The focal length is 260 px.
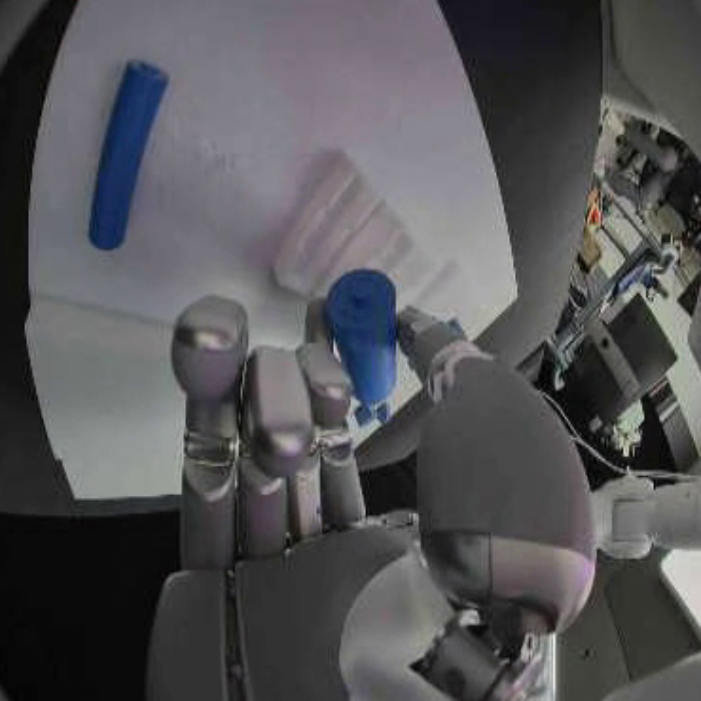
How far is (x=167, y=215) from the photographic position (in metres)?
0.085

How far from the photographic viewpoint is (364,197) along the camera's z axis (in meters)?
0.121

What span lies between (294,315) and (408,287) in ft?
0.273

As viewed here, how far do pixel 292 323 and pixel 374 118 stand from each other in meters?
0.102

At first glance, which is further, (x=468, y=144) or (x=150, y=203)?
(x=468, y=144)

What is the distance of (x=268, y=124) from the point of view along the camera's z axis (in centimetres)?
8.2

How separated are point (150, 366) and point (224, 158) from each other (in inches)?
3.98

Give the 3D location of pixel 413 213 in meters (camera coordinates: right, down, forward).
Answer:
(0.036, -0.064, 0.139)

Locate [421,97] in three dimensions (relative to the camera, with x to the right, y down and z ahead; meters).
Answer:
(0.030, -0.093, 0.094)

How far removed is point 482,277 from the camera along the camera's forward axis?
22.0 centimetres

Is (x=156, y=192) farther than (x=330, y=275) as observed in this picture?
No

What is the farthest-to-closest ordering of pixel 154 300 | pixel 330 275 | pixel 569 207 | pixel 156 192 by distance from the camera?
1. pixel 569 207
2. pixel 330 275
3. pixel 154 300
4. pixel 156 192

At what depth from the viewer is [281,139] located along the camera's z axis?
0.088 m

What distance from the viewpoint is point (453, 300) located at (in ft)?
0.731

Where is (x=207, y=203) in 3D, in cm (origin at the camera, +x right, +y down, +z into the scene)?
(-5.9, -4.9, 9.1)

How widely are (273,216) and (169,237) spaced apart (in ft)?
0.153

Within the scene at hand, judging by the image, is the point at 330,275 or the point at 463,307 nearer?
the point at 330,275

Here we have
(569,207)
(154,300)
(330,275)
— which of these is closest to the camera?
(154,300)

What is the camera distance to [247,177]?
3.62 inches

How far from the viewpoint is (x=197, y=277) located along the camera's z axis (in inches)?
4.30

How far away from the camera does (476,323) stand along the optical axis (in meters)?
0.286

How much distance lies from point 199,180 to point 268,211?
3.2 cm

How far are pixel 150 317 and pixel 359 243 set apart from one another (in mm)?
114
